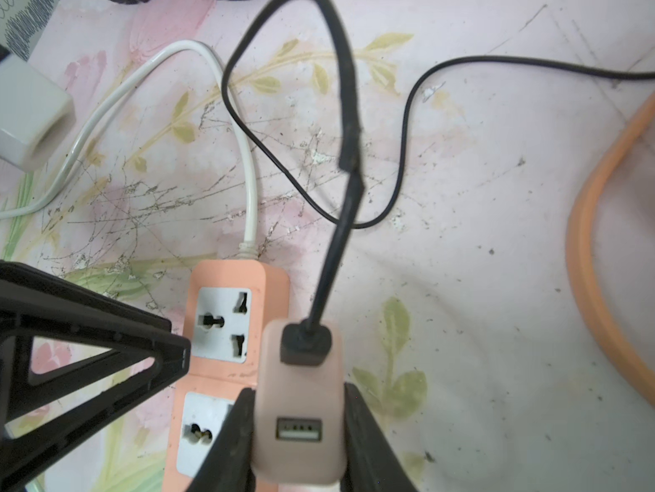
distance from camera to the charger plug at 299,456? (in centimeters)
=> 7 centimeters
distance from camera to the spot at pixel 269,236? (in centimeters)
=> 18 centimeters
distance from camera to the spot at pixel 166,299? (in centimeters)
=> 19 centimeters
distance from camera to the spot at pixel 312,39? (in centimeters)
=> 20 centimeters
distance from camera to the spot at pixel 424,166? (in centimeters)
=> 16 centimeters
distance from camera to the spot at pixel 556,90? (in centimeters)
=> 15 centimeters
